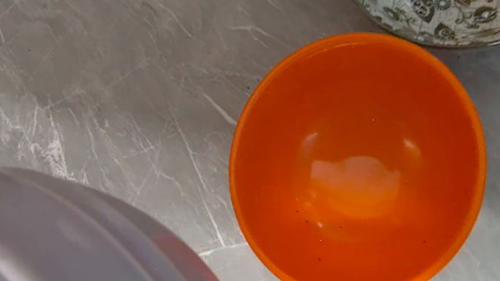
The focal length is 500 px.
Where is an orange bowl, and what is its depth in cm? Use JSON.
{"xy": [360, 150], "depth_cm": 25.5}
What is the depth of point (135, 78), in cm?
32.1
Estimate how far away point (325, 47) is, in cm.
22.6
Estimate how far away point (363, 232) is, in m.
0.253
